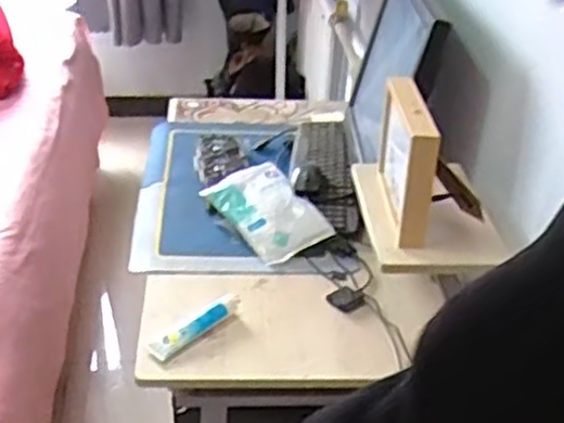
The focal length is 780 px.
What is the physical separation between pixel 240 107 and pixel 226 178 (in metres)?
0.483

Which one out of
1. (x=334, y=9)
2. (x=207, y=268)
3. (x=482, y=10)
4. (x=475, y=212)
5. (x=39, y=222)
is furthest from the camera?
(x=334, y=9)

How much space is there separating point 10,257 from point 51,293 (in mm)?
238

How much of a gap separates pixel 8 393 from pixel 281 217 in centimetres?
61.0

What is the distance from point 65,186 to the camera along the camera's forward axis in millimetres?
2147

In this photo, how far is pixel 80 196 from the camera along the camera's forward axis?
7.666 ft

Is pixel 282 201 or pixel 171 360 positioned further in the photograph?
pixel 282 201

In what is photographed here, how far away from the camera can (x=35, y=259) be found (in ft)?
5.774

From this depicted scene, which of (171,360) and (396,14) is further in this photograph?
(396,14)

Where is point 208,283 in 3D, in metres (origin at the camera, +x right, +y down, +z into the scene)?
(-0.124, 0.123, 1.324)

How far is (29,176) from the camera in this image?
1.911m

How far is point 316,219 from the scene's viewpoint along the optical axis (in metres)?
1.464

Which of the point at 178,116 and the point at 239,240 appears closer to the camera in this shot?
the point at 239,240

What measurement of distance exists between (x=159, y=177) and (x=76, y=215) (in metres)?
0.709

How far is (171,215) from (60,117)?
0.902 metres

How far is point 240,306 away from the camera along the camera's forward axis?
126.0 cm

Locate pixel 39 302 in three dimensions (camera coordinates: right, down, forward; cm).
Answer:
(-54.9, 20.5, 176.0)

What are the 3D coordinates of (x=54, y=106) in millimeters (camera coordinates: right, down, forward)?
(-661, -304, 2259)

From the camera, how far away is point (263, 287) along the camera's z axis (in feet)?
4.303

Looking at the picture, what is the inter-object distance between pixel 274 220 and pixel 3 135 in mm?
997

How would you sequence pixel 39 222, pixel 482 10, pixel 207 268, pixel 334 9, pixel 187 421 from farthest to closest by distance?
pixel 334 9, pixel 39 222, pixel 482 10, pixel 207 268, pixel 187 421

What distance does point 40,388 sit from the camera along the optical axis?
169.6cm

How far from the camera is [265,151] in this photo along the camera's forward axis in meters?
1.806
